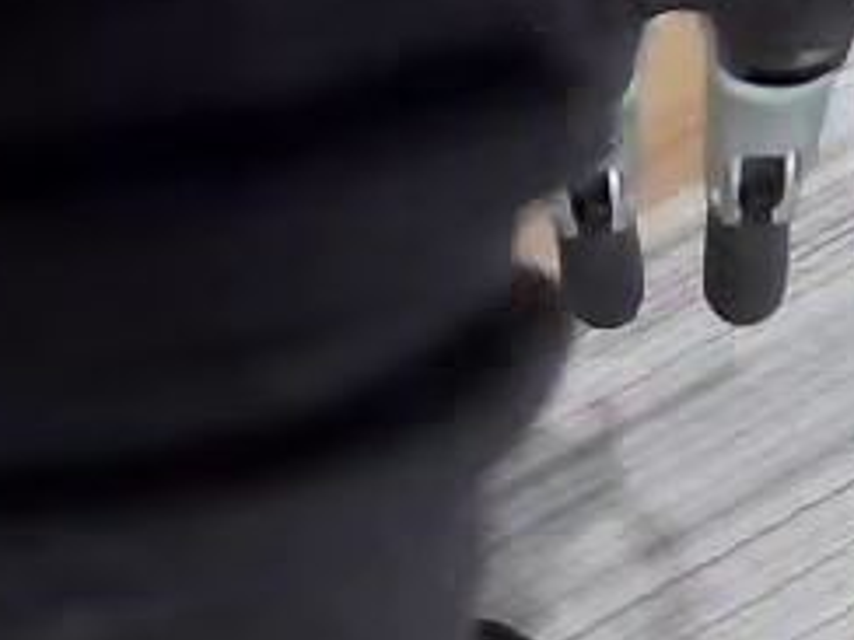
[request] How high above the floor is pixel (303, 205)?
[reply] 59.6 cm
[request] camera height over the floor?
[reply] 65.1 cm
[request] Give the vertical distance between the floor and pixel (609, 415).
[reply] 0.0 cm
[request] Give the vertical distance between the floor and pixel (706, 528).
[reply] 0.0 cm
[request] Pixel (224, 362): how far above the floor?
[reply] 59.1 cm
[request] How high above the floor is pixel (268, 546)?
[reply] 58.1 cm
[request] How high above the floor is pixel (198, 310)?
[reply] 59.4 cm
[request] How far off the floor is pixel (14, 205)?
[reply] 60.1 cm
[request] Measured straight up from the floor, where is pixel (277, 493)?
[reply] 58.4 cm
